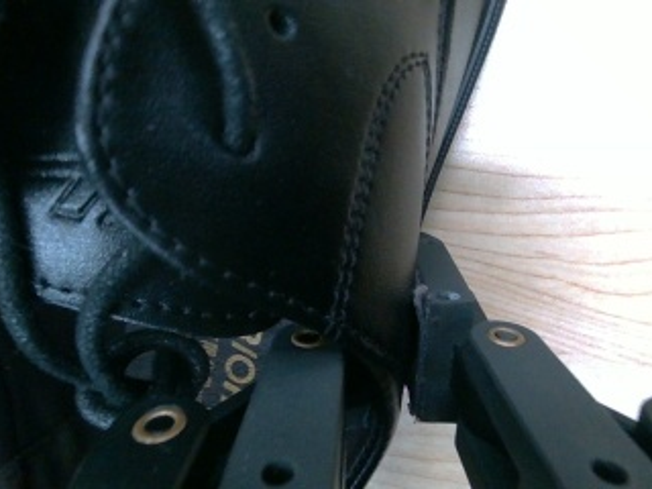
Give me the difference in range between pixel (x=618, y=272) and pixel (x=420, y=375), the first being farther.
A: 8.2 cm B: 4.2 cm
B
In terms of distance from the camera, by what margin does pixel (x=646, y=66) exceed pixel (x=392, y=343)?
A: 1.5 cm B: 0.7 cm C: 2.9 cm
C
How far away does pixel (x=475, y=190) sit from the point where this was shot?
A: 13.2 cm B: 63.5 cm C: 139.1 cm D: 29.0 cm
A
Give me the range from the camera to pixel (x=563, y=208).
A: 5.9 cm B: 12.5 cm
B
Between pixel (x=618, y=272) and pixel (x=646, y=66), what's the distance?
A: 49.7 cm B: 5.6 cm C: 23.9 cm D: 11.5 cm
B
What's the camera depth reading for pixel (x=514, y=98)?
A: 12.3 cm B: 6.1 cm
A
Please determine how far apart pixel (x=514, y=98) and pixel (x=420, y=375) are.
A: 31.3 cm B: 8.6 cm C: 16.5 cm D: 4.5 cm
B
